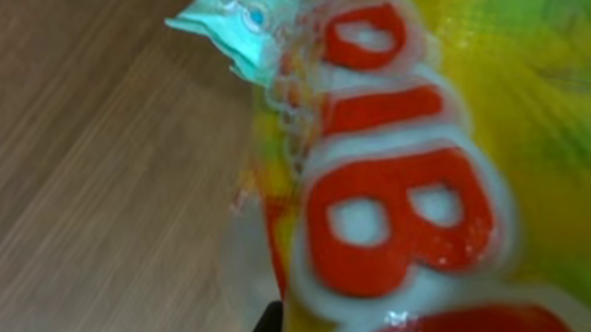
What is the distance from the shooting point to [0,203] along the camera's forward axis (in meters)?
0.225

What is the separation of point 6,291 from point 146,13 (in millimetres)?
147

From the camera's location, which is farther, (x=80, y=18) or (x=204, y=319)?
(x=80, y=18)

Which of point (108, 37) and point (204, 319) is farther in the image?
point (108, 37)

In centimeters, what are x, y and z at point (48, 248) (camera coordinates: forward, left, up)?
(22.2, 11.4, -3.8)

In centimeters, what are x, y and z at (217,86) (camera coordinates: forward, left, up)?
(23.0, 3.8, 3.9)

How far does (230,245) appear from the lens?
0.219 meters

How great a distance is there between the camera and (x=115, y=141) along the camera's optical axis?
22.7 centimetres

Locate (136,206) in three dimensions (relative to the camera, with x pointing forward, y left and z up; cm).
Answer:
(22.3, 7.4, -1.9)

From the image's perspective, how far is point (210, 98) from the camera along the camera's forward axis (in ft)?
0.753

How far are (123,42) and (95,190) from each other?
0.074 m

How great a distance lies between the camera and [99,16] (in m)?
0.237

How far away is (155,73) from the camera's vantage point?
232mm

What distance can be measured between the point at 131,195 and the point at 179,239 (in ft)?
0.101

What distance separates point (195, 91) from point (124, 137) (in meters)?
0.041

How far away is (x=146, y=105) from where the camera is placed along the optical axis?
0.230 metres

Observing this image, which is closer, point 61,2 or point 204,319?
point 204,319

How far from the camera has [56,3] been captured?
0.782ft

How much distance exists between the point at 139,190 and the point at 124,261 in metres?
0.033

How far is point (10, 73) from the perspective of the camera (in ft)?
0.769

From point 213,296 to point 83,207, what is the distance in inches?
2.91
